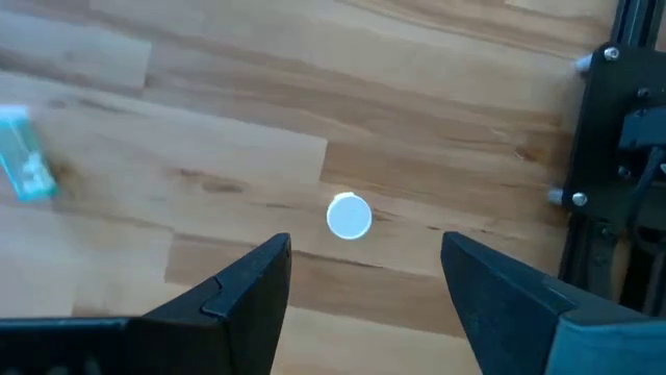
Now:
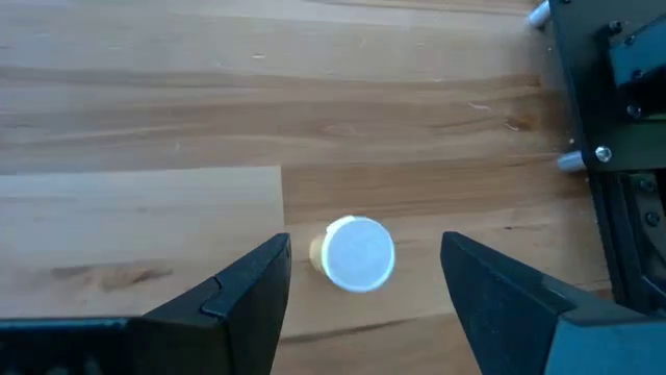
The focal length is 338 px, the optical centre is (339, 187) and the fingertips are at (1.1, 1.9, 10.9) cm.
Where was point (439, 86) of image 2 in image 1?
[471, 108]
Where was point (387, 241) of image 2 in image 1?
[368, 214]
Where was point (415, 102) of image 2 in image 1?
[445, 117]
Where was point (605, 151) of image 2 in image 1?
[582, 197]
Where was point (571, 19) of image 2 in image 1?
[605, 78]
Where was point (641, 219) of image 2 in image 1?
[589, 258]
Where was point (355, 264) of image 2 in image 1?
[346, 222]
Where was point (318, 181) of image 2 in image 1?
[350, 158]
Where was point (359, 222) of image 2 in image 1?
[354, 198]
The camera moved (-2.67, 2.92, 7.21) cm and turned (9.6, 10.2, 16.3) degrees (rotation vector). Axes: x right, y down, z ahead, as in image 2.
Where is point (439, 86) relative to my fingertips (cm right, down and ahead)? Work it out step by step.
Match in image 1: (471, 108)
Lens distortion: small
With the camera's turn undone = (471, 108) rotated by (-9.6, -10.2, -16.3) degrees = (386, 145)
Shift in y = 145 - 86 = 59 px
Pixels from centre = 145 - 187 = -42 px
Depth = (focal length * move down - pixels from centre * move ahead) / shift = (338 * 2.92 - (-42) * 7.21) / 59 = (986.96 - (-302.82)) / 59 = 1289.78 / 59 = 21.9 cm
Right of the camera = (x - centre x) * depth / focal length = (439 - 339) * 21.9 / 338 = 6.5 cm
Down from the camera = (y - centre y) * depth / focal length = (86 - 187) * 21.9 / 338 = -6.5 cm
From the fingertips = (right, down, depth) - fingertips = (6.5, -6.5, 21.9) - (1.1, 1.9, 10.9) = (5.4, -8.4, 11.0) cm
Between the fingers? no
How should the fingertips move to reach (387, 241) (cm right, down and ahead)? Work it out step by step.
Match in image 1: (368, 214)
Lens distortion: small
With the camera's turn undone = (368, 214) rotated by (-9.6, -10.2, -16.3) degrees = (323, 271)
Shift in x = 323 - 387 = -64 px
Pixels from centre = 323 - 339 = -16 px
Depth = (focal length * move right - pixels from centre * move ahead) / shift = (338 * (-2.67) - (-16) * 7.21) / (-64) = (-902.46 - (-115.36)) / (-64) = -787.1 / (-64) = 12.3 cm
Right of the camera = (x - centre x) * depth / focal length = (387 - 339) * 12.3 / 338 = 1.7 cm
Down from the camera = (y - centre y) * depth / focal length = (241 - 187) * 12.3 / 338 = 2.0 cm
From the fingertips = (right, down, depth) - fingertips = (1.7, 2.0, 12.3) - (1.1, 1.9, 10.9) = (0.6, 0.1, 1.4) cm
Between the fingers? maybe
